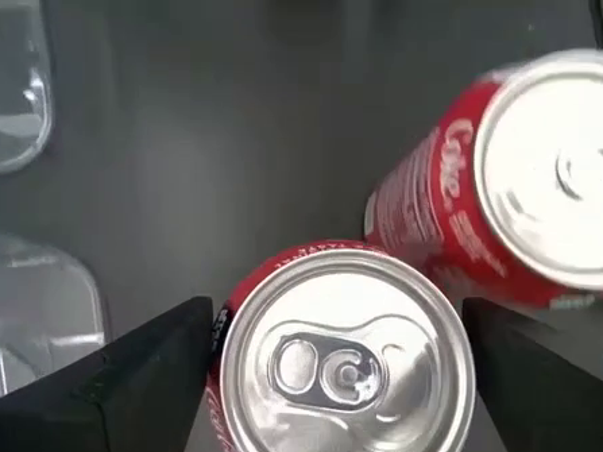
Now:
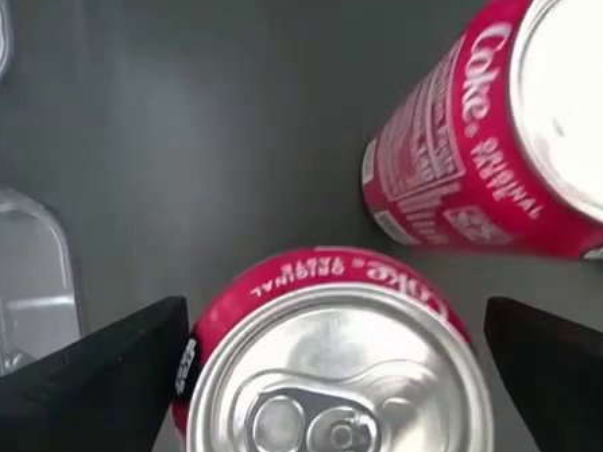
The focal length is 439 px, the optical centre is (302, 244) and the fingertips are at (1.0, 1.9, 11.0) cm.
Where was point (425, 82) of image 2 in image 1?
[411, 157]
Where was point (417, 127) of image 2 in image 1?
[407, 195]
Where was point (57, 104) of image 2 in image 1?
[92, 170]
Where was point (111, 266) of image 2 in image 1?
[137, 309]
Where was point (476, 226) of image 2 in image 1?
[459, 279]
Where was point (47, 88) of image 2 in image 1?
[84, 156]
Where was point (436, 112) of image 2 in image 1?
[420, 185]
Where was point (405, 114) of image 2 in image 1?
[397, 180]
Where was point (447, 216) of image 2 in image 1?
[435, 270]
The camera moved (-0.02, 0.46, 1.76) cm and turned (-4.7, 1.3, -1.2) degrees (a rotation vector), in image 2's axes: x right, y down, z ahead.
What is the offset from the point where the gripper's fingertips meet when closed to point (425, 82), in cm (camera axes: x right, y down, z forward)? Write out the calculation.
Same point in image 1: (411, 157)
Lens distortion: small
With the camera's turn undone = (411, 157) rotated by (4.7, -1.3, 1.2) degrees = (405, 122)
Shift in y = 122 − 82 = 40 px
Pixels from centre = 122 − 244 = -122 px
Depth = (focal length × move down − pixels from centre × move ahead) / shift = (439 × 0.46 − (-122) × 1.76) / 40 = (201.94 − (-214.72)) / 40 = 416.66 / 40 = 10.4 cm
Right of the camera = (x − centre x) × depth / focal length = (425 − 302) × 10.4 / 439 = 2.9 cm
Down from the camera = (y − centre y) × depth / focal length = (82 − 244) × 10.4 / 439 = -3.8 cm
Offset = (right, down, depth) − fingertips = (2.9, -3.8, 10.4) − (1.0, 1.9, 11.0) = (1.9, -5.7, -0.6) cm
Between the fingers? no
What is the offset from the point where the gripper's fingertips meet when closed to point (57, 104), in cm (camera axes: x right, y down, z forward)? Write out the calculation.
Same point in image 1: (92, 170)
Lens distortion: small
With the camera's turn undone = (92, 170) rotated by (4.7, -1.3, 1.2) degrees = (78, 127)
Shift in y = 127 − 104 = 23 px
Pixels from centre = 127 − 244 = -117 px
Depth = (focal length × move down − pixels from centre × move ahead) / shift = (439 × 0.46 − (-117) × 1.76) / 23 = (201.94 − (-205.92)) / 23 = 407.86 / 23 = 17.7 cm
Right of the camera = (x − centre x) × depth / focal length = (57 − 302) × 17.7 / 439 = -9.9 cm
Down from the camera = (y − centre y) × depth / focal length = (104 − 244) × 17.7 / 439 = -5.6 cm
Offset = (right, down, depth) − fingertips = (-9.9, -5.6, 17.7) − (1.0, 1.9, 11.0) = (-10.9, -7.5, 6.7) cm
Between the fingers? no
